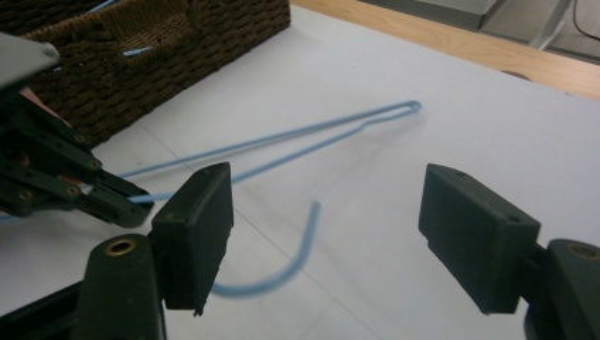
Operator: What distance separates the spot at (x=531, y=82) from the camera (millimetres)? No need to be exact. Spell it out.
Robot: Three hundred ten millimetres
Operator: Nearer to camera: the spot at (x=549, y=316), or the spot at (x=521, y=21)?
Robot: The spot at (x=549, y=316)
Operator: I wonder if the spot at (x=534, y=268) is further away from the camera than the spot at (x=306, y=230). Write 1 for yes and 0 for no.
Robot: 0
Operator: camera to the spot at (x=562, y=217) longer than camera to the spot at (x=152, y=189)? Write 1 for yes and 0 for no.
Robot: 0
Operator: Calculate the distance from the spot at (x=152, y=189) to the spot at (x=306, y=230). I need it in millimetres. No need to be exact. Spell it out.
Robot: One hundred forty-eight millimetres
Operator: distance the spot at (x=549, y=316) and the spot at (x=521, y=21)
I need it in millimetres. No need to be exact. Spell it out.
Robot: One thousand nine hundred ninety-four millimetres
